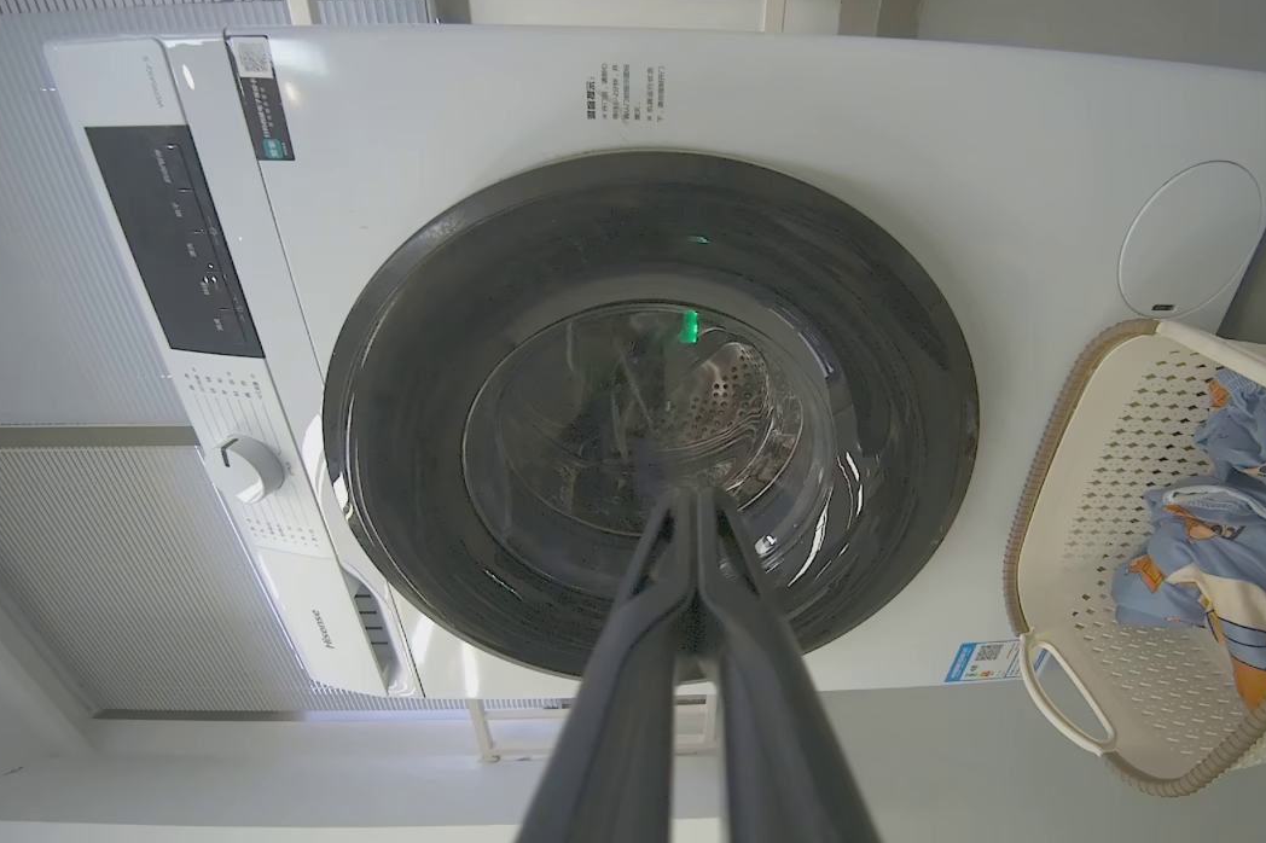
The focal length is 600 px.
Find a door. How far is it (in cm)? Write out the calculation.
Pixel: (387, 372)
Endpoints: (328, 446), (973, 369)
Size in pixels = sqrt((973 - 328)^2 + (446 - 369)^2) = 650 px
Actual size ≈ 42.6 cm
Depth = focal length * actual size / size in pixels = 600 * 42.6 / 650 = 39.3 cm
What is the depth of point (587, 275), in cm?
36.1
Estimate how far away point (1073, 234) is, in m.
0.385
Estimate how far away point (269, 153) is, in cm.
34.0
